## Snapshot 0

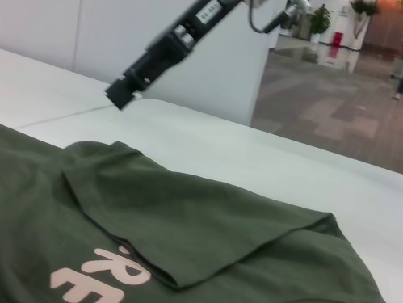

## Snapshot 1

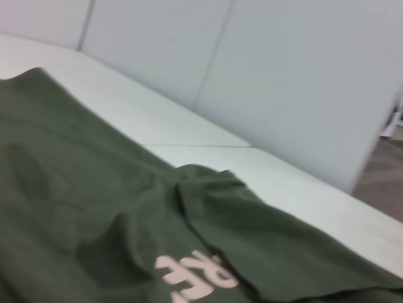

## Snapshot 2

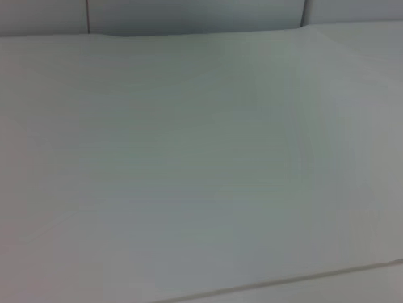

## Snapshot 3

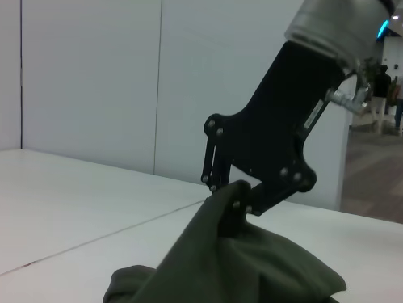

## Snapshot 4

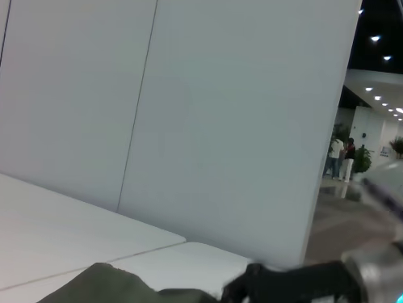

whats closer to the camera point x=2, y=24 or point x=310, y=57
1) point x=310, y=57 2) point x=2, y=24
1) point x=310, y=57
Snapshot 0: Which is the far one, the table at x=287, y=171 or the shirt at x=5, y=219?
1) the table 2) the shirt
1) the table
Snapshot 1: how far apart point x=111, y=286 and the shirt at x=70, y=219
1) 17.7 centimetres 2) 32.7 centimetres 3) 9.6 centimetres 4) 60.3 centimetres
3) 9.6 centimetres
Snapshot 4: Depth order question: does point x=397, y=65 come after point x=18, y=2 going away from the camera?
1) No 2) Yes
2) Yes
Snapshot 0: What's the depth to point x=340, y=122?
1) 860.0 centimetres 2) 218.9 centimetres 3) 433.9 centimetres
3) 433.9 centimetres
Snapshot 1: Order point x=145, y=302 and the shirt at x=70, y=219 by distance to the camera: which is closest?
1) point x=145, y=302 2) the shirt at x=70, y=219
1) point x=145, y=302
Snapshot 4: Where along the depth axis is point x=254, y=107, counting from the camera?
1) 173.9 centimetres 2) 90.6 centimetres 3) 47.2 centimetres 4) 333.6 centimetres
2) 90.6 centimetres
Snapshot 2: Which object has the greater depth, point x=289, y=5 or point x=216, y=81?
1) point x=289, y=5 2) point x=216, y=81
1) point x=289, y=5
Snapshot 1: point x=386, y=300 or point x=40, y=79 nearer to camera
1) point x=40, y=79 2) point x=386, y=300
2) point x=386, y=300
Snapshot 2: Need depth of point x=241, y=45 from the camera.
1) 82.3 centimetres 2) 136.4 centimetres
1) 82.3 centimetres
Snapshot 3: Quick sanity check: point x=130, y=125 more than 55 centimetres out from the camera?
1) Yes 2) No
1) Yes
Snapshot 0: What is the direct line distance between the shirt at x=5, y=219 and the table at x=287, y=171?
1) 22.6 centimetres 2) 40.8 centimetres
2) 40.8 centimetres
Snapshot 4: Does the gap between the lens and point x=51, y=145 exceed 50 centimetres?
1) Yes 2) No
1) Yes
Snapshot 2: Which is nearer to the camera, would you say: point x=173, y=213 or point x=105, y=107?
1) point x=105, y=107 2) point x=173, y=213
2) point x=173, y=213
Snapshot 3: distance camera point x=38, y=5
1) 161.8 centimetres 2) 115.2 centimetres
2) 115.2 centimetres
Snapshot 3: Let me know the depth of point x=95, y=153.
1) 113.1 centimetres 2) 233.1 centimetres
1) 113.1 centimetres
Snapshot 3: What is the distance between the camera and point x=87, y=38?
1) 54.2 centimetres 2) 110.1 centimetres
2) 110.1 centimetres
